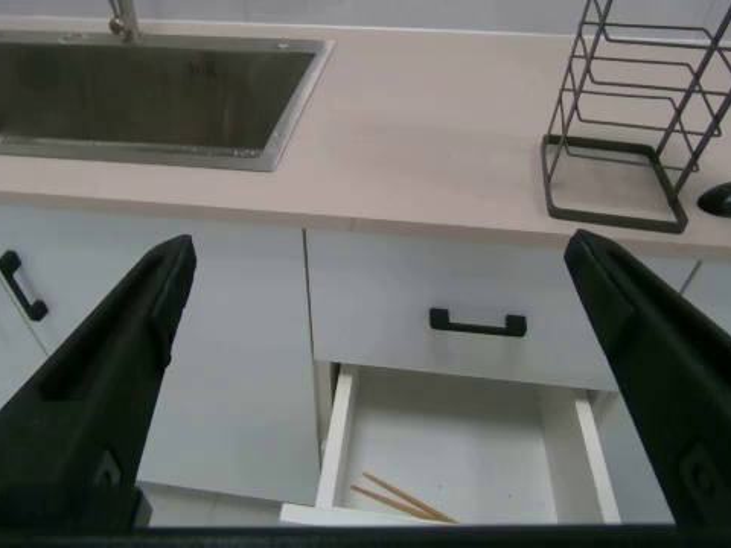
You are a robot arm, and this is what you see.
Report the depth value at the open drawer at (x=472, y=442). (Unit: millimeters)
Roughly 717 mm.
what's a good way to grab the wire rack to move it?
pinch one of its thin bars
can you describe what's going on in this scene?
it's a kitchen counter with a metal sink on the left and a black wire rack on the right. below it are pale cabinets and drawers with dark handles, and the lower drawer is pulled open. dark gripper fingers reach in from both sides.
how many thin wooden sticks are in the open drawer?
two
